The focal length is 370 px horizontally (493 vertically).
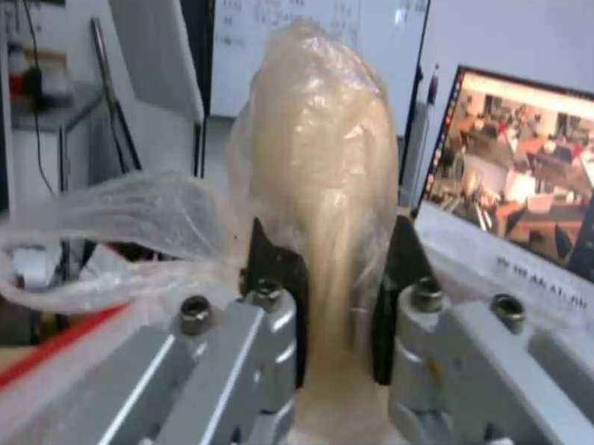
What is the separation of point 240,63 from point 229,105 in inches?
9.18

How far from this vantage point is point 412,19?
291.6 cm

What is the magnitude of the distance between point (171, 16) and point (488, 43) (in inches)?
110.44

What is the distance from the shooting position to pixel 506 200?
3.666ft

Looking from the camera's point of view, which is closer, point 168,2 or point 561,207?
point 561,207

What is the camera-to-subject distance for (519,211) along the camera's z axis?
1094 millimetres

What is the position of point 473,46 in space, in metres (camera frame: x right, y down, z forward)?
(1.508, -1.130, 3.091)

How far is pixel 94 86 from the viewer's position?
2.39 m

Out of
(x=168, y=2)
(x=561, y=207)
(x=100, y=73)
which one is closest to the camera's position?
(x=561, y=207)

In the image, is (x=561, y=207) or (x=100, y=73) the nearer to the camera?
(x=561, y=207)

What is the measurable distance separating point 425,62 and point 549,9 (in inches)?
44.79

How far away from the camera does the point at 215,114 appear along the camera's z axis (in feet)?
8.50

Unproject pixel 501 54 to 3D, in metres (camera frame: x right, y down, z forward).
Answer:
(1.777, -1.102, 3.150)

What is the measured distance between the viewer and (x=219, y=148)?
2.79 m

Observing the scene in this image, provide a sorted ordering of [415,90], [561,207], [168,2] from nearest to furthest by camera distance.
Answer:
1. [561,207]
2. [168,2]
3. [415,90]

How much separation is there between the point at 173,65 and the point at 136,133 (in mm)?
1347

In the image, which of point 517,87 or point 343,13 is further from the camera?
point 343,13

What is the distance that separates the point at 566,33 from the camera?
10.472ft

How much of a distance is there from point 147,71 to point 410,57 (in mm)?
2202

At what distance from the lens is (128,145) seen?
2.52m

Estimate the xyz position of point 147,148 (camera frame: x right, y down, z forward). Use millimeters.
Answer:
(-1119, -417, 2701)

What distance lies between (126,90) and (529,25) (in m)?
3.30

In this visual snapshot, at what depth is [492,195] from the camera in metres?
1.14
